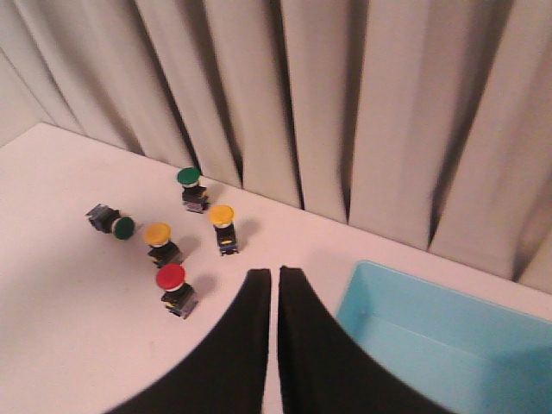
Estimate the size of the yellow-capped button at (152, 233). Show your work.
Real span ≈ 3.9 cm
Endpoints: (143, 233), (170, 233)
Span in the image = 170 - 143 = 27 px
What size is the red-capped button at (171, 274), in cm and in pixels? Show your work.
Real span ≈ 3.6 cm
Endpoints: (160, 286), (180, 266)
Span in the image = sqrt((180 - 160)^2 + (286 - 266)^2) = 28 px
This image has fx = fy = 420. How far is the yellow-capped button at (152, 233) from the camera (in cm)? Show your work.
Distance from the camera = focal length * real span / span in the image = 420 * 3.9 / 27 = 60.7 cm
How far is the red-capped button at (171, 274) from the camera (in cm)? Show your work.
Distance from the camera = focal length * real span / span in the image = 420 * 3.6 / 28 = 54.0 cm
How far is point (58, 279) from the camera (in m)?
0.662
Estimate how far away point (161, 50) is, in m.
0.597
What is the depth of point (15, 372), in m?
0.560
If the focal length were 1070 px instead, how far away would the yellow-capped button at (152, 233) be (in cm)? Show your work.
Distance from the camera = focal length * real span / span in the image = 1070 * 3.9 / 27 = 154.6 cm
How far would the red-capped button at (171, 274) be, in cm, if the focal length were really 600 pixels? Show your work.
Distance from the camera = focal length * real span / span in the image = 600 * 3.6 / 28 = 77.1 cm
